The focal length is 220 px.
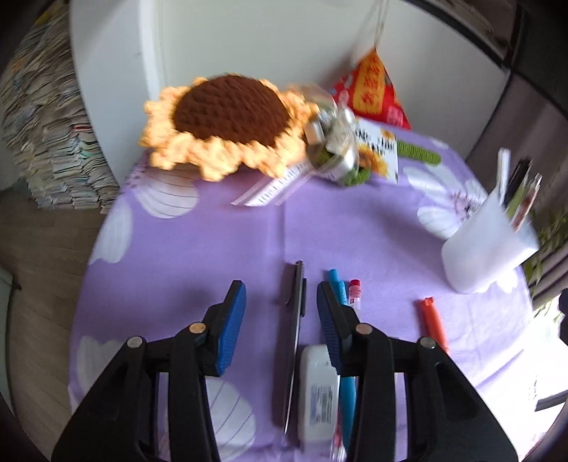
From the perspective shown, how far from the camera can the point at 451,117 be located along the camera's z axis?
0.48m

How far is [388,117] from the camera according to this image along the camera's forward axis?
360 millimetres

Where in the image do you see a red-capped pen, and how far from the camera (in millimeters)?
[355,295], 155 millimeters

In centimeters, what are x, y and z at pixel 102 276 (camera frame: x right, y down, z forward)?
(-16.1, 3.9, 13.8)

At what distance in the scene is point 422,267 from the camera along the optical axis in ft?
0.59

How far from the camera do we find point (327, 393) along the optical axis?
10.3cm

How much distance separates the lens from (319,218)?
19.9cm

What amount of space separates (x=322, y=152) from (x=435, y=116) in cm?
58.7

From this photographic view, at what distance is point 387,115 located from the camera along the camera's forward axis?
1.179ft

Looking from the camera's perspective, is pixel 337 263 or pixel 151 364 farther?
pixel 337 263

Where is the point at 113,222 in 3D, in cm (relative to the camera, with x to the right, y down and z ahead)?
(-17.4, -1.0, 17.0)

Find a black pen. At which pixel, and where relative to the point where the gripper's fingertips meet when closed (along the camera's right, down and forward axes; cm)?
(296,334), offset (0.8, 3.3, 0.2)

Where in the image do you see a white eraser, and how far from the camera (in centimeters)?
[317,395], 10.2 centimeters

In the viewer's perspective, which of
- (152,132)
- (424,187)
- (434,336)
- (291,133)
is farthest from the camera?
(424,187)

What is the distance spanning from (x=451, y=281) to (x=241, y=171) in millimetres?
249

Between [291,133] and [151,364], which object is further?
[291,133]

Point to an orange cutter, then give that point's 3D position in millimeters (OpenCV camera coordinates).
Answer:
[431,323], at (123, 77, 141)

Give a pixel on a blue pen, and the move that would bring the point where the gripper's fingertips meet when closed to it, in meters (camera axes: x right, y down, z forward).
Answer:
[346, 383], offset (0.038, 0.060, -0.022)

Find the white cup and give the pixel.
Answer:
[486,245]

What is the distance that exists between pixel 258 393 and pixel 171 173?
0.23m

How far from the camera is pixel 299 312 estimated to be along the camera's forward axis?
5.57 inches

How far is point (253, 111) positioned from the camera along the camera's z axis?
183mm

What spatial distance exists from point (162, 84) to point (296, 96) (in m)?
0.42
